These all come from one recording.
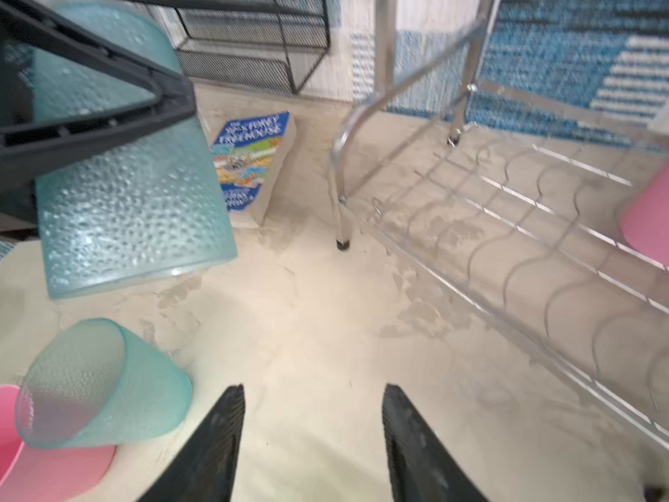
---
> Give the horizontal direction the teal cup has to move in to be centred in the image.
Right.
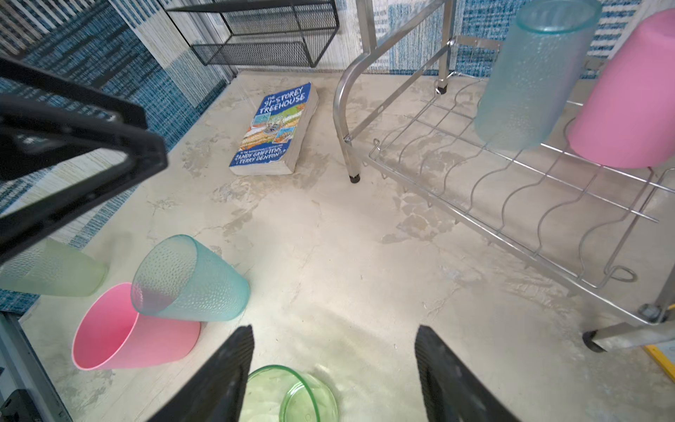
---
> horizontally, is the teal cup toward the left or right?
Left.
